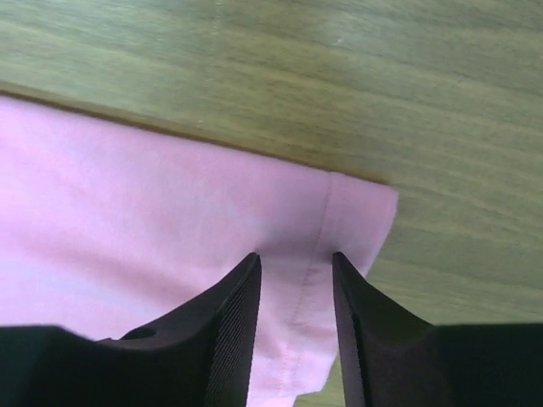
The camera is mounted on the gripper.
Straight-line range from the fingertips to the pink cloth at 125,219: 7 cm.
